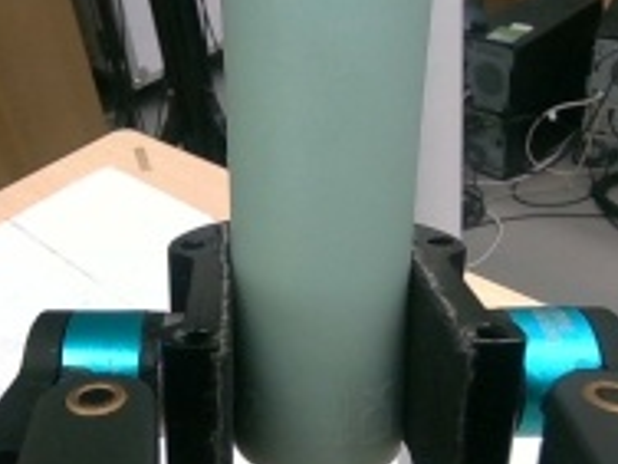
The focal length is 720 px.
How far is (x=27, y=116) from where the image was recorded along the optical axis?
81.73 inches

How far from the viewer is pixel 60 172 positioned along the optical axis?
32.38 inches

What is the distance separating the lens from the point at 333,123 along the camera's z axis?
0.078 meters

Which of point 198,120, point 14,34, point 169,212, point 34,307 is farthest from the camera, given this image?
point 14,34

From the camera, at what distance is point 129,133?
886 millimetres

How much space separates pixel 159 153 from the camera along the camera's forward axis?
82.8 cm

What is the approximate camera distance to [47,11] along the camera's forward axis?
6.637 feet

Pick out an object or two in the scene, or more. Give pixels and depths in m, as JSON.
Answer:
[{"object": "pale green handle", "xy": [333, 143], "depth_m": 0.079}]

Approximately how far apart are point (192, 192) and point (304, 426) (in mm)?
670

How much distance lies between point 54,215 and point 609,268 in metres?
1.241

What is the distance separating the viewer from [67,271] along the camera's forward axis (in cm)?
64.6

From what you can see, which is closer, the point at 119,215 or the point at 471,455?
the point at 471,455

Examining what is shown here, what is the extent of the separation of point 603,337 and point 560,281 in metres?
1.561

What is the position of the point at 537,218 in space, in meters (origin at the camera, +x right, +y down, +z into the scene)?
(0.531, -0.030, 1.749)

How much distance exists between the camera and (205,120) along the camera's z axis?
1.695m

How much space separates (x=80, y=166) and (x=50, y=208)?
4.06 inches

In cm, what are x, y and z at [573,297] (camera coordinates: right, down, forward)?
(53.7, 13.6, 152.4)

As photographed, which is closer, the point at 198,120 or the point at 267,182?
the point at 267,182
